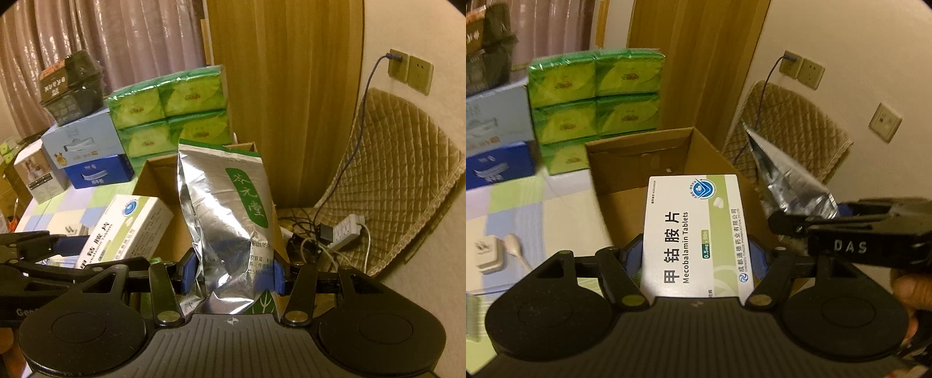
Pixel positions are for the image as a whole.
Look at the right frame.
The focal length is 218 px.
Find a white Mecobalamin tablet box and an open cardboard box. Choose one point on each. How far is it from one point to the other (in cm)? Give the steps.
White Mecobalamin tablet box: at (696, 233), depth ≈ 13.8 cm
Open cardboard box: at (641, 163), depth ≈ 39.6 cm
Difference in the image plane ≈ 12.8 cm
Depth difference = 39.6 − 13.8 = 25.8 cm
Distance = √(difference in the image plane² + depth difference²) = √(12.8² + 25.8²) = 28.8 cm
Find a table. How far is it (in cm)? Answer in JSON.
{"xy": [562, 197], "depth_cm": 37.6}
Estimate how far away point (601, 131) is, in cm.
40.4
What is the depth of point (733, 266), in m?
0.125
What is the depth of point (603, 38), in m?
0.685
